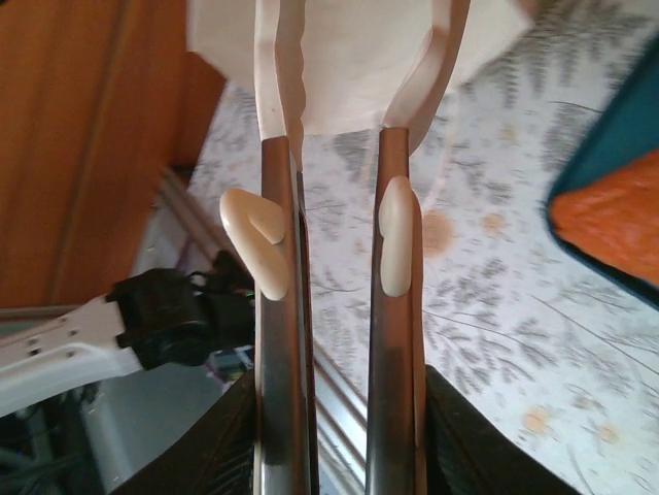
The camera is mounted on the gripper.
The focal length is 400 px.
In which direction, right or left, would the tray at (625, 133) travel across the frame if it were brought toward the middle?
left
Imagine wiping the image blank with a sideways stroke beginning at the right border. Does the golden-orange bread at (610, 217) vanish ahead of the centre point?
yes
